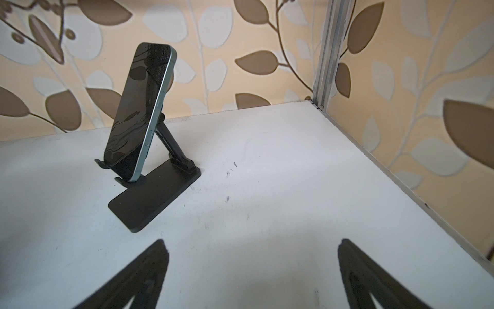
<question>Tell me whether the jaws would still fall short of the black phone stand @ (150, 194) once pushed 3 inches along their axis. Write 1 for yes and 0 for no.</question>
<answer>1</answer>
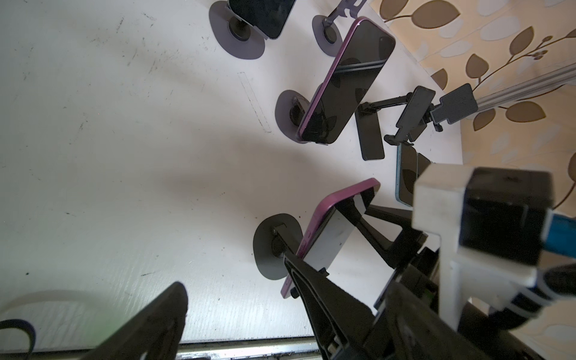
<question>Tell me whether the jaws would still fall short of the phone @ (369, 44) once pushed 3 inches along their axis. Write 1 for yes and 0 for no.</question>
<answer>1</answer>
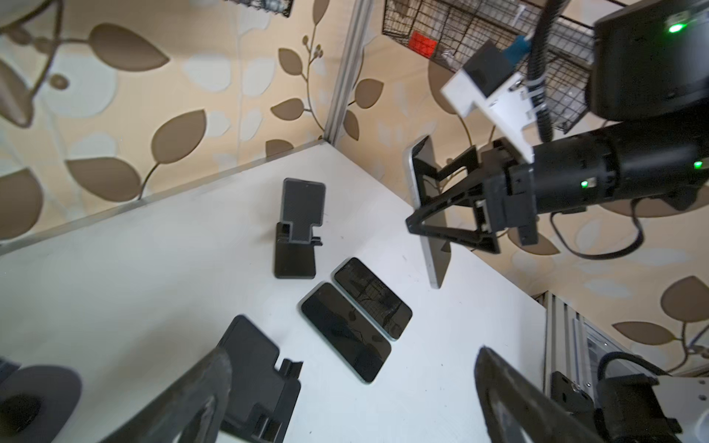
<question>Tell me whether the jaws would still fall short of the silver phone @ (422, 185) once pushed 3 inches along their axis. Write 1 for yes and 0 for no.</question>
<answer>1</answer>
